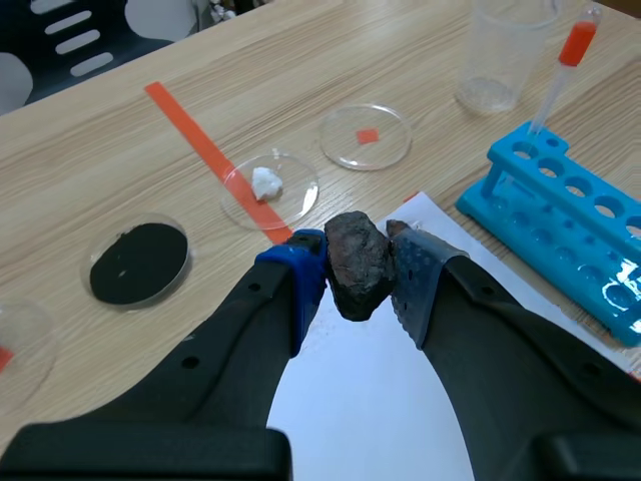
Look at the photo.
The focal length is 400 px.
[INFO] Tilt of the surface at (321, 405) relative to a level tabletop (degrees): 1
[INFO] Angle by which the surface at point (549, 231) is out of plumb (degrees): 78
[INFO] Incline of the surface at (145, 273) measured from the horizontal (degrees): 4
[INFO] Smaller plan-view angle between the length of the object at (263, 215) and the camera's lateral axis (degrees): 53
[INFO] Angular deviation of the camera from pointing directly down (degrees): 34
